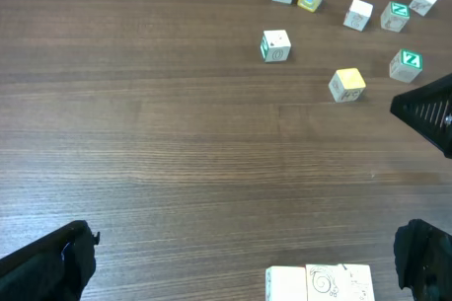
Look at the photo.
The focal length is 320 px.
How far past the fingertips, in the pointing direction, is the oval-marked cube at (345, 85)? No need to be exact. Counting only the direction the gripper points, the oval-marked cube at (345, 85) is ahead of the jaw tips by 30 cm.
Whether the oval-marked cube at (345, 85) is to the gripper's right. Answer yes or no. yes
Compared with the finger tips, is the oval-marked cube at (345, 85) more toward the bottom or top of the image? The oval-marked cube at (345, 85) is nearer the top of the image than the finger tips.
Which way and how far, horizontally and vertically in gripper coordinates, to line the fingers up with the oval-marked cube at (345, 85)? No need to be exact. To center the oval-marked cube at (345, 85) on the tool axis, the gripper moves 12 cm right and 6 cm down.
